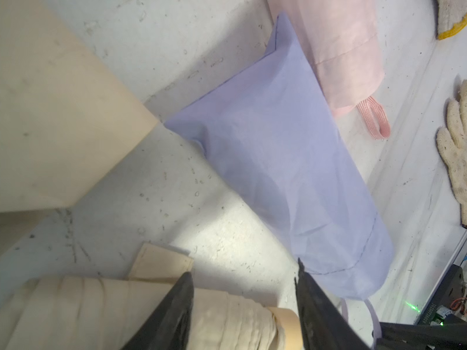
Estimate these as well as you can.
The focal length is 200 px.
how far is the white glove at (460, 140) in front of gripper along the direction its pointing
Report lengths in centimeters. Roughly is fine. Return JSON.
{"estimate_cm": 19}
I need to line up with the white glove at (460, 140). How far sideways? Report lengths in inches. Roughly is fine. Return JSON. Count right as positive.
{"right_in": 11}
